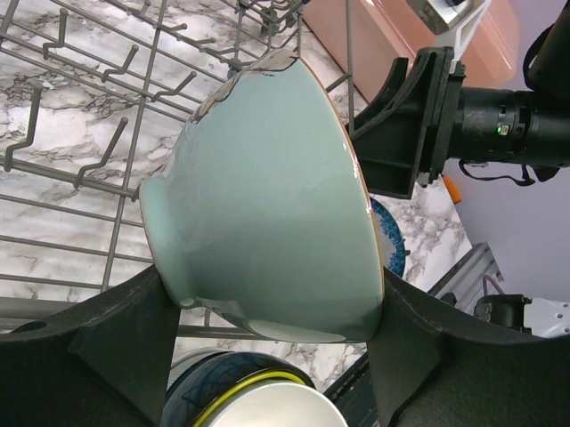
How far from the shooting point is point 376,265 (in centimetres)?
9.6

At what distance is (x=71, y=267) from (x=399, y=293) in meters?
0.28

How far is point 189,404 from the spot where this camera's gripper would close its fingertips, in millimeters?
114

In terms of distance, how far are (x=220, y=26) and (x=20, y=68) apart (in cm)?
24.8

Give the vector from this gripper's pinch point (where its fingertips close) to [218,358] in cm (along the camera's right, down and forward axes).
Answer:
(-3.9, 7.5, 8.2)

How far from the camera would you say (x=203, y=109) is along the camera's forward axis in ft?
0.38

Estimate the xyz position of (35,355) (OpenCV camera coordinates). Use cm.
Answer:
(-4.3, 2.3, 5.9)

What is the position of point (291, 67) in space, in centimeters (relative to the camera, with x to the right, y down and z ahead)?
(0.1, -4.4, 10.2)

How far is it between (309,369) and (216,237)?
34.8cm

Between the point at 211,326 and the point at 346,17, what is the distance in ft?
1.55

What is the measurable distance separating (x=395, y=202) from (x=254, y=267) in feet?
1.77

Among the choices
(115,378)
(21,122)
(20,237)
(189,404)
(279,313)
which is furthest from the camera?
(21,122)

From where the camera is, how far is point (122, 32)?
14.59 inches

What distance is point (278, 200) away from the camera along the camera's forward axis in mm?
95

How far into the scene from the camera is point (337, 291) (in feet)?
0.32

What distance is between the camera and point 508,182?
2.264 feet

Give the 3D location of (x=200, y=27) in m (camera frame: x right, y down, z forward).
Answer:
(-0.111, -0.244, 0.443)

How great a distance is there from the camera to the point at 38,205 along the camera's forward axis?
0.27 metres

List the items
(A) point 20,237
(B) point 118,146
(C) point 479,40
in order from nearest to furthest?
(A) point 20,237 → (B) point 118,146 → (C) point 479,40

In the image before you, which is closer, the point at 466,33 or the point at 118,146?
the point at 466,33

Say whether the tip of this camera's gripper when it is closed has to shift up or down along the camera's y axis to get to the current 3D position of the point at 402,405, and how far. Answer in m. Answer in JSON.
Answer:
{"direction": "down", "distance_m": 0.030}

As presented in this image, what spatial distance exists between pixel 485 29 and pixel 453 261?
1.306ft

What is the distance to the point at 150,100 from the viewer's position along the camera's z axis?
37.3cm

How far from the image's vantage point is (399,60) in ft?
0.99

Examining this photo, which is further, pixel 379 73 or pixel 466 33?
pixel 379 73

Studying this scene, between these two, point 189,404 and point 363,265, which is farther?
point 189,404

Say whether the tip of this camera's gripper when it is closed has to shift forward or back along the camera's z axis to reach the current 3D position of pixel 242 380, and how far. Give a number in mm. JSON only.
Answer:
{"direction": "forward", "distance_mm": 59}
